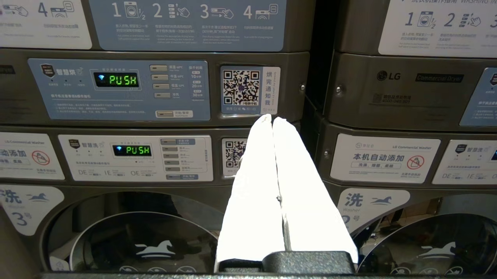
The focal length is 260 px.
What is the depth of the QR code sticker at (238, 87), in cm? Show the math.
Actual size ~ 6.2 cm
Edge pixels: (223, 87), (259, 88)
Size in the image = sqrt((259 - 223)**2 + (88 - 87)**2) = 36 px
Distance from the camera = focal length * actual size / size in the image = 260 * 6.2 / 36 = 44.8 cm
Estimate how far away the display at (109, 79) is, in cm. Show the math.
Actual size ~ 6.9 cm
Edge pixels: (94, 79), (137, 79)
Size in the image = 137 - 94 = 43 px
Distance from the camera = focal length * actual size / size in the image = 260 * 6.9 / 43 = 41.7 cm
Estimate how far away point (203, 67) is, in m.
0.41
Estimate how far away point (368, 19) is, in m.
0.40
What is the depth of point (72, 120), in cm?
45.4
